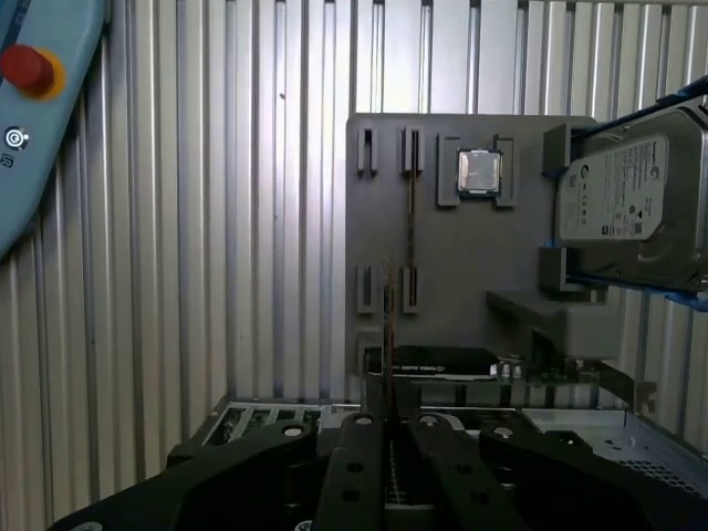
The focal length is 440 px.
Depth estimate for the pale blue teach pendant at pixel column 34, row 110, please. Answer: The camera is 31.3 centimeters from the pale blue teach pendant at pixel column 34, row 110.
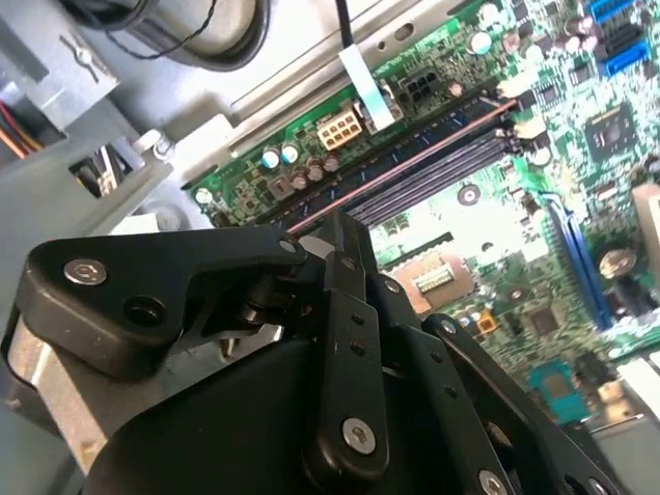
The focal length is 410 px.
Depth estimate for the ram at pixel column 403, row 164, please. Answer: The camera is 17.3 centimeters from the ram at pixel column 403, row 164.
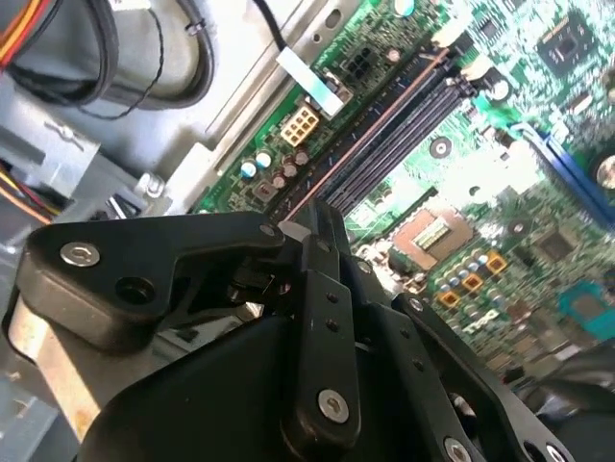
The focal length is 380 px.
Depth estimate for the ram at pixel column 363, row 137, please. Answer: The camera is 16.7 centimeters from the ram at pixel column 363, row 137.
